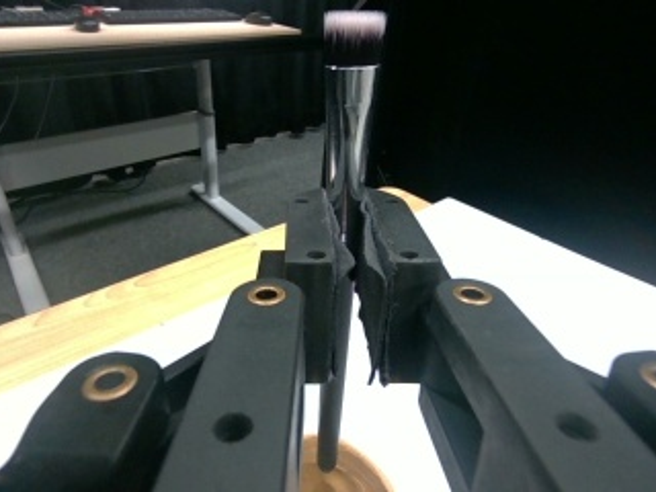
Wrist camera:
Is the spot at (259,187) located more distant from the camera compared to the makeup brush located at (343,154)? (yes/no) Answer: Yes.
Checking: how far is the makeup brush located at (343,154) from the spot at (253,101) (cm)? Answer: 228.2 centimetres.
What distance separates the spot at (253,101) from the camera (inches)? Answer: 87.9 inches.
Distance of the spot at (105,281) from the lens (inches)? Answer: 55.2 inches.
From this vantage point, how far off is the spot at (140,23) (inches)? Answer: 49.1 inches.
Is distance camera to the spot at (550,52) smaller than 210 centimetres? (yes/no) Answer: Yes.
